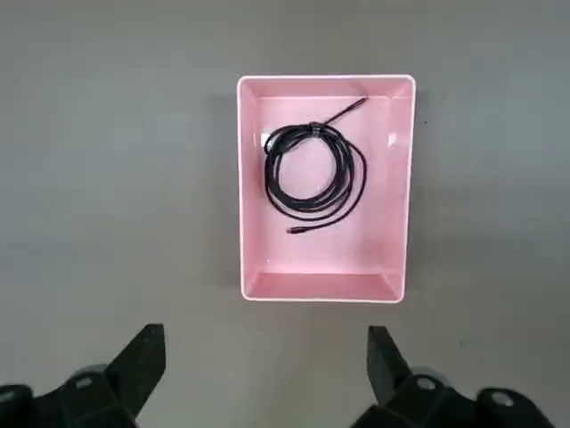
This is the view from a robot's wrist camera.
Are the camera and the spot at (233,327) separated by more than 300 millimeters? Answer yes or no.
yes
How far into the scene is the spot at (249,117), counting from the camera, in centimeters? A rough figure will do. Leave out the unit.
52
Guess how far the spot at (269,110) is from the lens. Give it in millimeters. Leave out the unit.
570
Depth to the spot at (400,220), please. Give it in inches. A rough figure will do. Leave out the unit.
21
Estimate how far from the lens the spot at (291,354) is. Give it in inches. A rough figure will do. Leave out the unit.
25
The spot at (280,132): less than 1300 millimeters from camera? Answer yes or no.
yes
